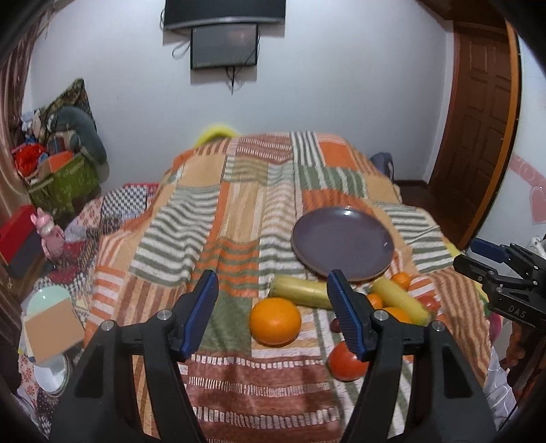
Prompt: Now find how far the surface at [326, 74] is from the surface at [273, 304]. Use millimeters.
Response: 1454

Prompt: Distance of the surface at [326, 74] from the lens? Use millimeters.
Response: 1133

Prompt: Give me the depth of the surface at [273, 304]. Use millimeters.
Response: 233

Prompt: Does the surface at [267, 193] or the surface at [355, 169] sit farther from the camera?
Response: surface at [355, 169]

